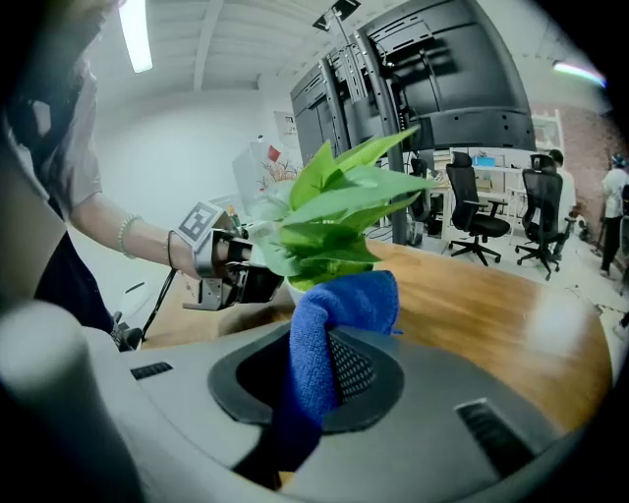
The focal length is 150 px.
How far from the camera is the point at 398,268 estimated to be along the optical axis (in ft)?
0.847

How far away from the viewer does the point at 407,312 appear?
0.553ft

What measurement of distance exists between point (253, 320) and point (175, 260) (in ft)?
0.482

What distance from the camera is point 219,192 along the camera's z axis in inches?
63.48

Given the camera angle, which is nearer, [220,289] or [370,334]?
[370,334]

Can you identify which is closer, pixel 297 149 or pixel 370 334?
pixel 370 334

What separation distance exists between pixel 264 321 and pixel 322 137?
935 mm

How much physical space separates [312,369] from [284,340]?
24mm

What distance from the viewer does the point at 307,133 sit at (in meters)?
0.831

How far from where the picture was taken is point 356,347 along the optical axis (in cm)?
6.8

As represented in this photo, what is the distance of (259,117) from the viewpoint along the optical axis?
1608 mm

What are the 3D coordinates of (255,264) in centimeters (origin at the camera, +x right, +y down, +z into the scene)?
(-7.3, 1.8, 18.1)

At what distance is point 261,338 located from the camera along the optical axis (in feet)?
0.248

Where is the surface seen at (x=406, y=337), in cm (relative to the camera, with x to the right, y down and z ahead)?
(10.7, 10.0, 13.8)

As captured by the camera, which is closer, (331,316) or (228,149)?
(331,316)

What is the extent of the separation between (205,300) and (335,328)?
0.173 metres

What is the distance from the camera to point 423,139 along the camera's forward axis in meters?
0.362

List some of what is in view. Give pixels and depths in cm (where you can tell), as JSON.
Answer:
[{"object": "blue cloth", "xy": [338, 319], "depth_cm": 9.9}, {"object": "small white flower pot", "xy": [295, 290]}]
